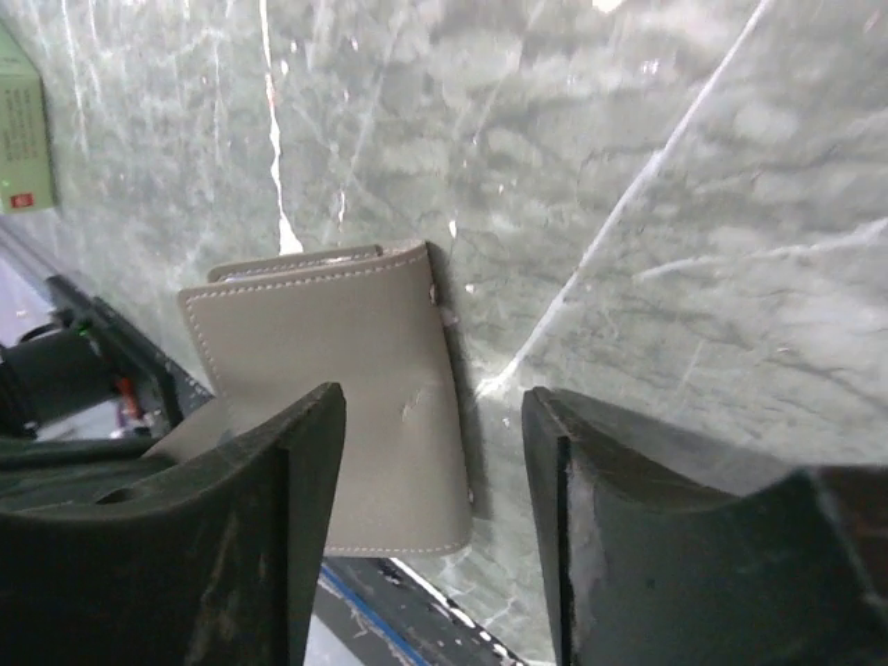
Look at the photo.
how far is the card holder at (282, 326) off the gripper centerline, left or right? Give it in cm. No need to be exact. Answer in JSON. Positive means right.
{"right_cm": -5}
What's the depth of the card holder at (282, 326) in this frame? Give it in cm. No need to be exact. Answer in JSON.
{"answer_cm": 17}
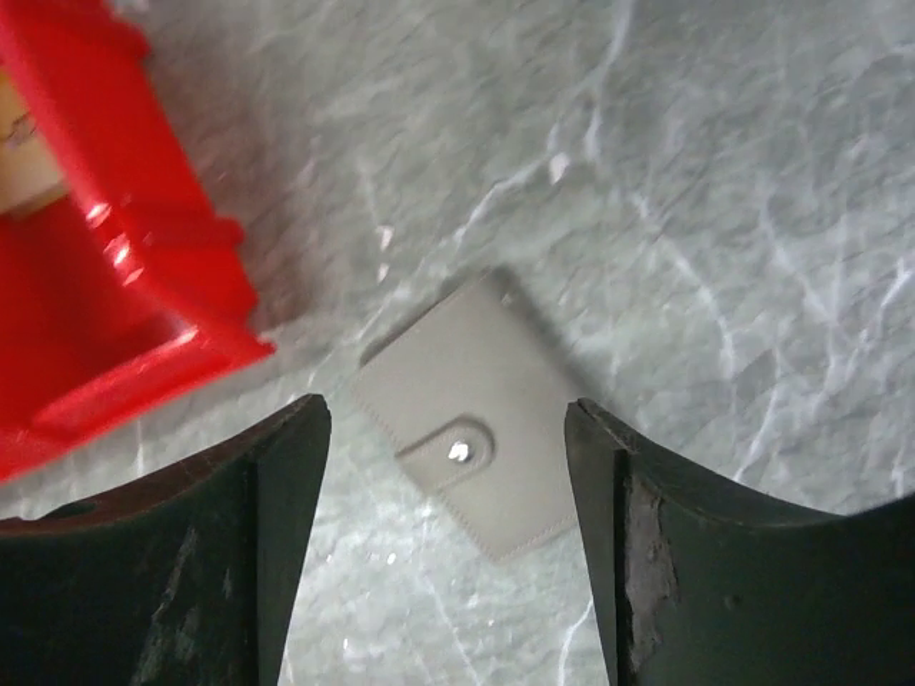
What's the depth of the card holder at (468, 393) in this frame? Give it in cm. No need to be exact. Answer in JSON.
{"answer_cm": 25}
